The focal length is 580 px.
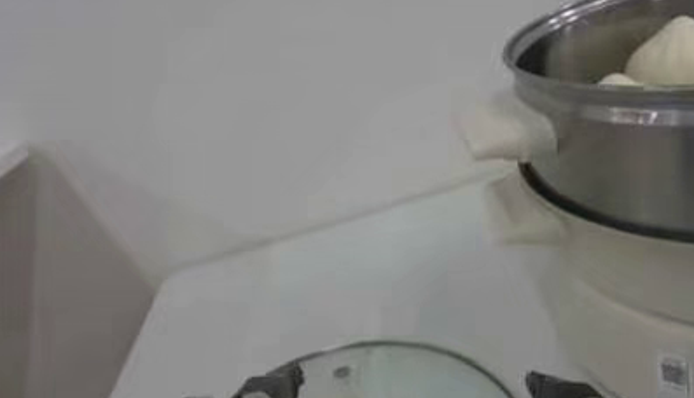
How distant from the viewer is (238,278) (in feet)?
2.200

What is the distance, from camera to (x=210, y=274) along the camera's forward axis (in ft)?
2.297

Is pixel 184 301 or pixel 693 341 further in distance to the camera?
pixel 184 301

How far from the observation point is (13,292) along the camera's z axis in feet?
2.504

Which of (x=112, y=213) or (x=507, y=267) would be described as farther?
(x=112, y=213)

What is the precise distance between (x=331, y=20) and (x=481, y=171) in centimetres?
25.0

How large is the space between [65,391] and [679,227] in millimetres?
845

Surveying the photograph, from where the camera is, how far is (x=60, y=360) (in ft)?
2.664

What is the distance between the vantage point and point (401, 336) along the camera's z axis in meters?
0.491

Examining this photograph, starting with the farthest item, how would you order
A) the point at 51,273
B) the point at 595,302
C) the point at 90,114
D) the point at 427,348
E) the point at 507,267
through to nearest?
the point at 51,273
the point at 90,114
the point at 507,267
the point at 427,348
the point at 595,302

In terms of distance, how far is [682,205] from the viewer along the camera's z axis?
243mm

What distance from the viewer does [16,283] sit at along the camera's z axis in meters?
0.758

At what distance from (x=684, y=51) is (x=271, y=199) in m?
0.479

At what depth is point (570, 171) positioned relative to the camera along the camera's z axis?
0.966ft

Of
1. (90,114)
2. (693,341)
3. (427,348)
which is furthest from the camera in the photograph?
(90,114)

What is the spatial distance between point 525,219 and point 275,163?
1.346 feet

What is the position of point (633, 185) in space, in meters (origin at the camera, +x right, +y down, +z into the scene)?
(0.134, -0.006, 0.259)

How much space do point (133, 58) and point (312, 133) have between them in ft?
0.675

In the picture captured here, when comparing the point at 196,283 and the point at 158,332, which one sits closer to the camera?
the point at 158,332

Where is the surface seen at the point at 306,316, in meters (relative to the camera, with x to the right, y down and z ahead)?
(-0.039, 0.115, 0.559)

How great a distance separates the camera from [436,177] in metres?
0.706

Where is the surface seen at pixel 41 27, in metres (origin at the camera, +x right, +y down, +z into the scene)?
(-0.317, -0.177, 0.637)

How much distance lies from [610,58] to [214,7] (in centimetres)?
40.5
